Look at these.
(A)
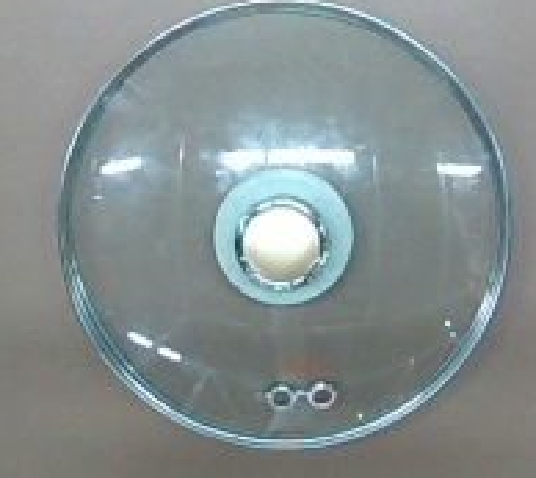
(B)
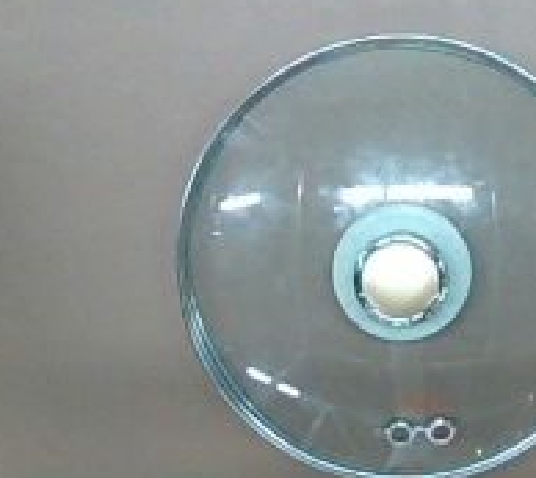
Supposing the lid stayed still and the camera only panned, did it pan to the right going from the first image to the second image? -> no
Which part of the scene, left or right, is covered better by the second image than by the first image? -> left
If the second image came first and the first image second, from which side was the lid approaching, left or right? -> right
